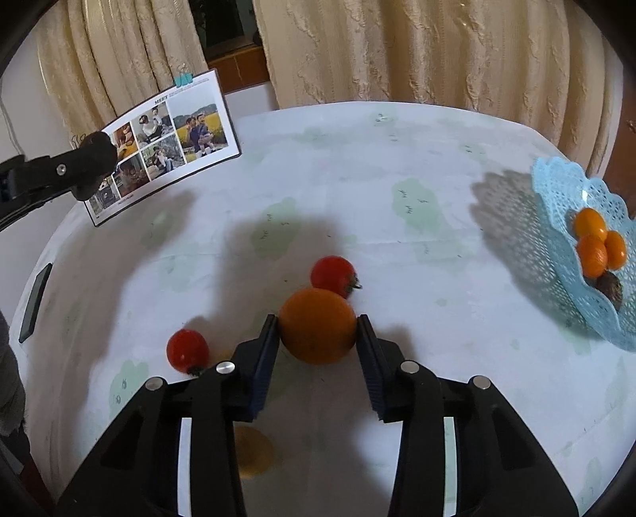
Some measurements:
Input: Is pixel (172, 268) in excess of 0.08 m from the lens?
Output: Yes.
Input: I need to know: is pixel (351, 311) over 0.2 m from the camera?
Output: No.
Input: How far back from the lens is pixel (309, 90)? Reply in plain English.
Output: Pixel (309, 90) appears at a camera distance of 0.523 m.
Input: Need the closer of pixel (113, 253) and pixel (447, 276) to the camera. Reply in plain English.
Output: Between pixel (447, 276) and pixel (113, 253), the nearer to the camera turns out to be pixel (447, 276).
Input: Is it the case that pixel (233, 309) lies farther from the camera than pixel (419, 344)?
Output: Yes.
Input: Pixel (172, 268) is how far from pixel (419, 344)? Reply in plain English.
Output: Taking depth into account, pixel (419, 344) and pixel (172, 268) are 0.205 m apart.
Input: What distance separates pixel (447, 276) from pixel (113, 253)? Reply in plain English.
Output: Pixel (113, 253) lies at a distance from pixel (447, 276) of about 0.357 m.
